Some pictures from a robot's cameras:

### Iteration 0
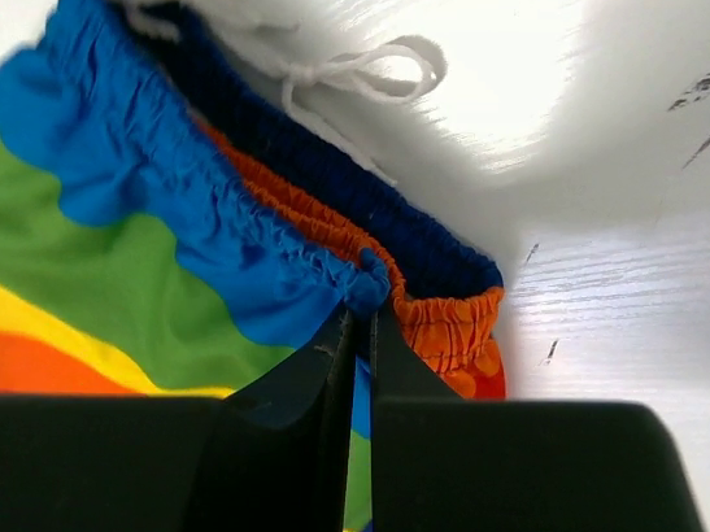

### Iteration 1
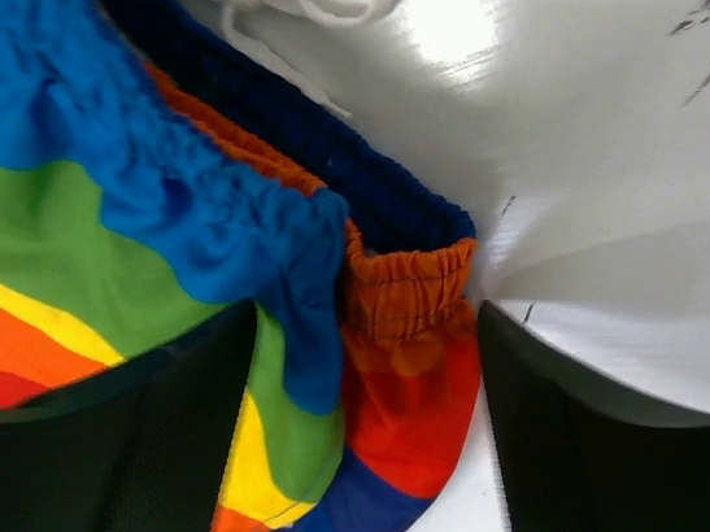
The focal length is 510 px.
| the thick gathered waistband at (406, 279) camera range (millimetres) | 125 |
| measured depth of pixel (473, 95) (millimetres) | 123 |
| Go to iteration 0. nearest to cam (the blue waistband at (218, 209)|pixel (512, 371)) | blue waistband at (218, 209) |
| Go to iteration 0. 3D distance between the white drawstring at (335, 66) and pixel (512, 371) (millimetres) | 117 |
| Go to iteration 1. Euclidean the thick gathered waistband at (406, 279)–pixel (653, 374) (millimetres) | 76 |
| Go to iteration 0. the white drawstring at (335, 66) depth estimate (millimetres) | 151 |
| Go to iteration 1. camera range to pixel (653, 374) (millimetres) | 138 |
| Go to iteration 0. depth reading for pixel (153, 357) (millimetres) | 180 |
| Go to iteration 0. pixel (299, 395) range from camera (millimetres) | 82 |
